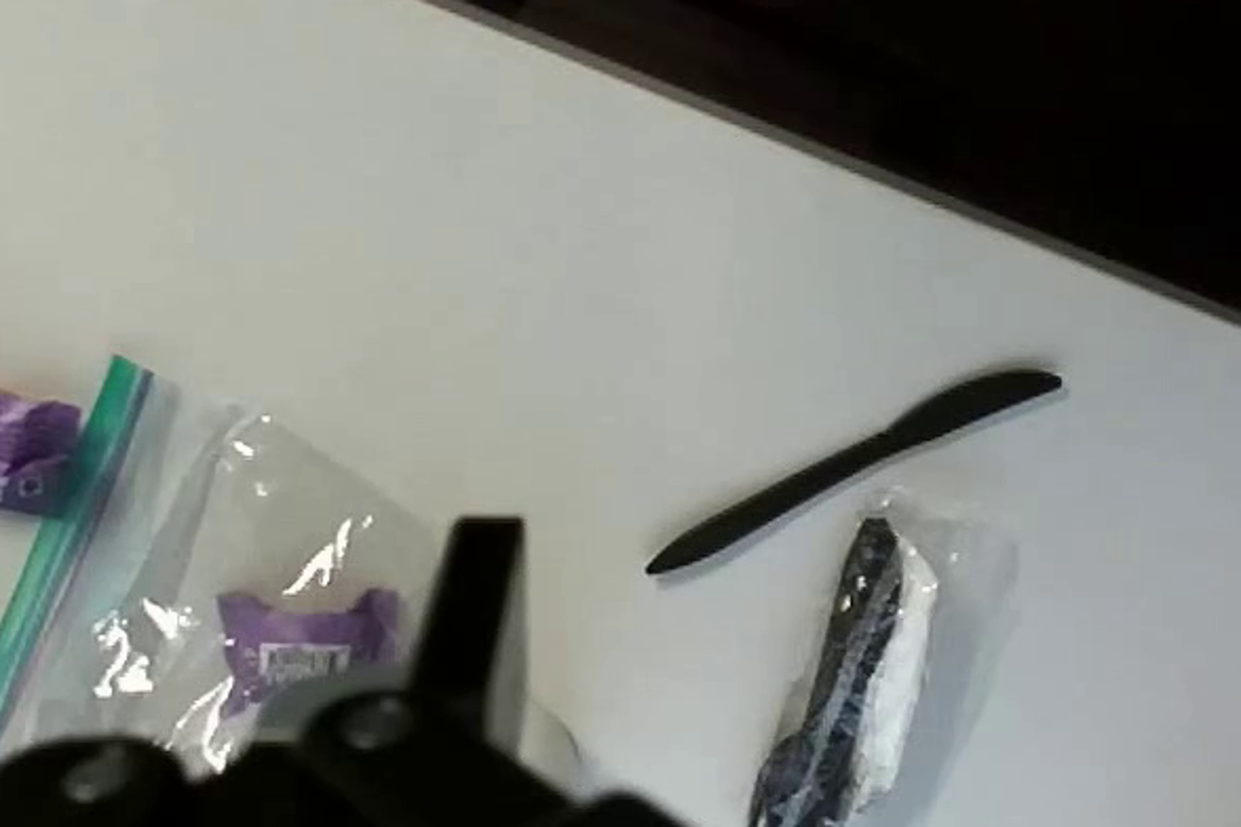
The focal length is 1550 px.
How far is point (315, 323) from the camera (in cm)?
52.2
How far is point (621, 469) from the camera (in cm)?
55.3
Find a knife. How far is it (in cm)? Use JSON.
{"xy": [1003, 387], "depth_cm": 54.9}
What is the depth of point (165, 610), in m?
0.556
